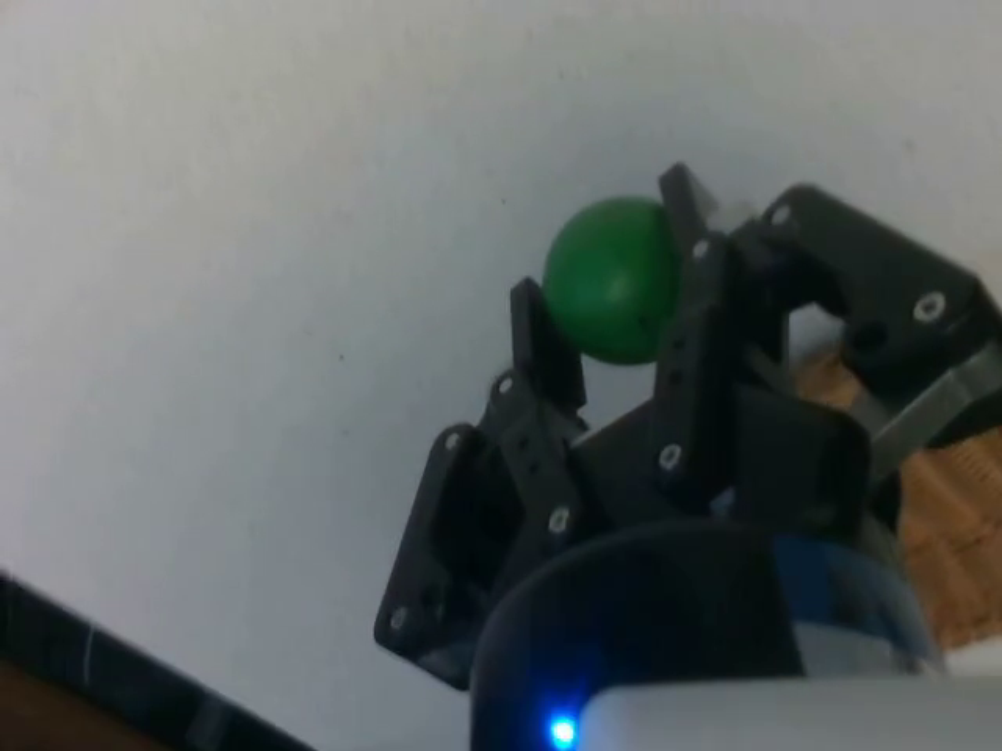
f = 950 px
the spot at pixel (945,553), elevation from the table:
17 mm
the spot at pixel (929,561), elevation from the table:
17 mm
